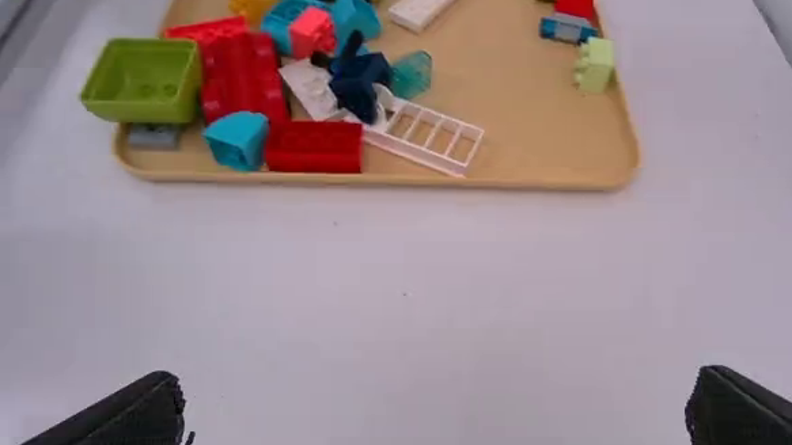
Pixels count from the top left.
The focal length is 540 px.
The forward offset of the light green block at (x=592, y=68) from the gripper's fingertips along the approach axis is 0.357m.
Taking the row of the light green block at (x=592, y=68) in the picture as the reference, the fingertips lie below it.
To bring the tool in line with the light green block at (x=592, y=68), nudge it right.
